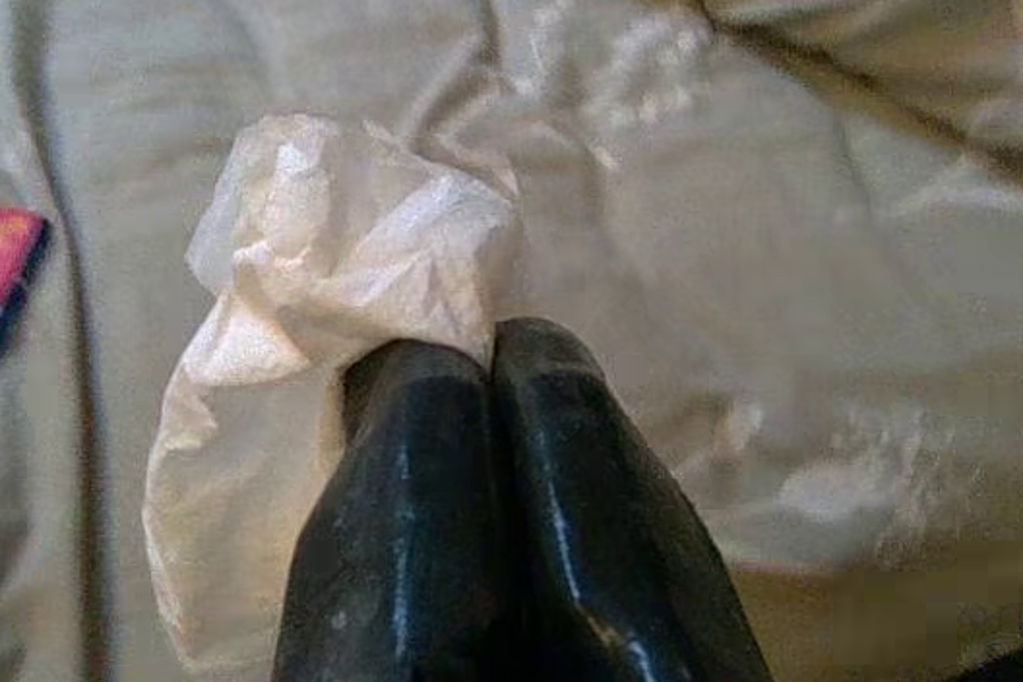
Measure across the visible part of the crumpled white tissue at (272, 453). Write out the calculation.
True size ≈ 8.0 cm
Opposite edges: (184, 655), (406, 150)
Size in the image = √((406 − 184)² + (655 − 150)²) = 552 px
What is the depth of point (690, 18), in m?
0.438
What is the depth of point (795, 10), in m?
0.397
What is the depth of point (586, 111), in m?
0.399
